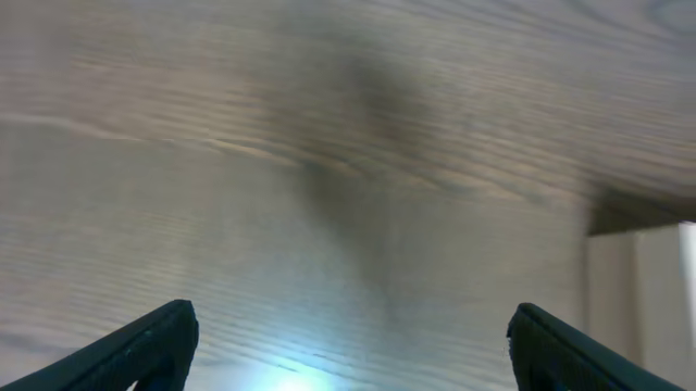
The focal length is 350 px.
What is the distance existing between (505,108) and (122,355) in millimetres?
385

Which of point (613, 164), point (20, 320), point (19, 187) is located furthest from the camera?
point (613, 164)

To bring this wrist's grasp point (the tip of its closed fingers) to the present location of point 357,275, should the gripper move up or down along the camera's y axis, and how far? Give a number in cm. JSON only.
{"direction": "down", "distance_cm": 3.9}

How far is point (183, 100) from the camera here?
35.5 centimetres

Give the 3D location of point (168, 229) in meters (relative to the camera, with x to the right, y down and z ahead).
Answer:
(-0.168, 0.031, 0.324)

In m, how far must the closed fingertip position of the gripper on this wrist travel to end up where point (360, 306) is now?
0.23

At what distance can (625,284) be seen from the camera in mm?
279

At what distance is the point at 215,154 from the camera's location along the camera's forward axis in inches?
13.52

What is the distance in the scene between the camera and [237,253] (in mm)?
322

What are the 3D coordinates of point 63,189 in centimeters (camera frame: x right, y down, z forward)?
(-26.9, -0.6, 32.8)

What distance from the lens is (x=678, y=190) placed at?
356 millimetres

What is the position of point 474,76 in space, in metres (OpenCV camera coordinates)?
(0.132, -0.127, 0.375)

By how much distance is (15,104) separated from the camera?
13.61 inches

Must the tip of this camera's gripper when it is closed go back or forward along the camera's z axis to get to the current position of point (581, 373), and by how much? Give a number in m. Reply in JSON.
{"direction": "back", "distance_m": 0.028}

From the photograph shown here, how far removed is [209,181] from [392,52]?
231mm

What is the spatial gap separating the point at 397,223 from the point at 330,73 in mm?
171

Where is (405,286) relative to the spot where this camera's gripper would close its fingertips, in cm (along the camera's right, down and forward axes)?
(5.1, 4.9, 22.7)

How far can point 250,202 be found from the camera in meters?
0.33

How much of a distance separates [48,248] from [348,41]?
1.148 feet

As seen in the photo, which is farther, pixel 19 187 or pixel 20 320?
pixel 19 187

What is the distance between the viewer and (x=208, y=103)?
0.36 metres

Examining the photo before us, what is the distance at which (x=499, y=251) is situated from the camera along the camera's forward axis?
33.4cm

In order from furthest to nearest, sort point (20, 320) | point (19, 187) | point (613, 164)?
point (613, 164), point (19, 187), point (20, 320)

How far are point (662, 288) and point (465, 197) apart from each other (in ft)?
0.52

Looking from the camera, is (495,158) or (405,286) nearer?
(405,286)

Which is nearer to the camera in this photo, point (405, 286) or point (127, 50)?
point (405, 286)

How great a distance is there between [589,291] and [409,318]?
16.8 cm
